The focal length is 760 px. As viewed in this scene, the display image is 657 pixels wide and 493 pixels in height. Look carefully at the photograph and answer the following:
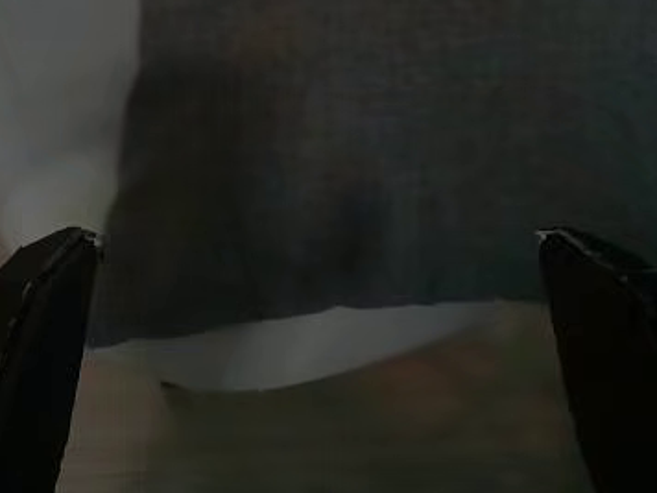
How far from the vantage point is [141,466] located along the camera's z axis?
0.800m

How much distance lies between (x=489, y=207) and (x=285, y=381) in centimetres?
15.2

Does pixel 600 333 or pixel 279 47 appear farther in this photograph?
pixel 279 47

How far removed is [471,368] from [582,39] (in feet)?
2.041

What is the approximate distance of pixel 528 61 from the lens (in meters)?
0.279

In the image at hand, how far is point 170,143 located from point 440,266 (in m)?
0.116

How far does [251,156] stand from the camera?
28.9cm

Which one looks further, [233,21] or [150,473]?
[150,473]

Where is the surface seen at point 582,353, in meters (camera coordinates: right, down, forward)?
(0.033, 0.014, 0.103)

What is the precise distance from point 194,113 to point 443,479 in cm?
64.7

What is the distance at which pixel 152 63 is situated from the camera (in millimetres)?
305

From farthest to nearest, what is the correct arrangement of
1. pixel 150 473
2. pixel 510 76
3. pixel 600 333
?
pixel 150 473, pixel 510 76, pixel 600 333

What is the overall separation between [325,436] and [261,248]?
1.901ft

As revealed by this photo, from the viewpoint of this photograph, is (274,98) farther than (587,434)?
Yes

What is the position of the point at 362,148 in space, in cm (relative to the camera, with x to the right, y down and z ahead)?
(1.2, -3.6, 28.2)

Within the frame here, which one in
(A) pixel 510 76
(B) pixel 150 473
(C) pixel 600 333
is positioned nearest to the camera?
(C) pixel 600 333

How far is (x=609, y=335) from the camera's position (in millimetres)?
95

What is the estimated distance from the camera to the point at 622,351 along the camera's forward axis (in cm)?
9.2

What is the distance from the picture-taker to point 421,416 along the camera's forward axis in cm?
85.1

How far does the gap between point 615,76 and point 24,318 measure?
0.252 meters

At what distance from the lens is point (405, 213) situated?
11.26 inches

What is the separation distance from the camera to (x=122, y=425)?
80.1 centimetres

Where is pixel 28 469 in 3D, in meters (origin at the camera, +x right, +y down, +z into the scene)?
(-0.032, 0.024, 0.080)
